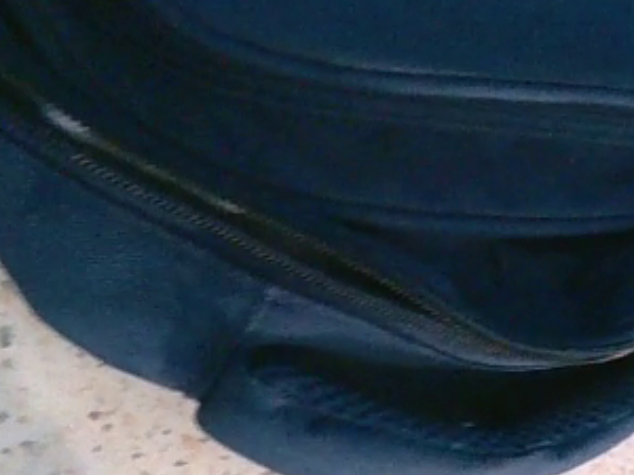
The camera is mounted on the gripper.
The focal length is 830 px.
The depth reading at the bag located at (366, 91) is 190 mm.
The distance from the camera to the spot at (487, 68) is 202 mm.
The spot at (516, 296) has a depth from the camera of 200 mm.
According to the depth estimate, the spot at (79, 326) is 189 mm from the camera.
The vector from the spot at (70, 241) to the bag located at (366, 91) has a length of 72 mm.
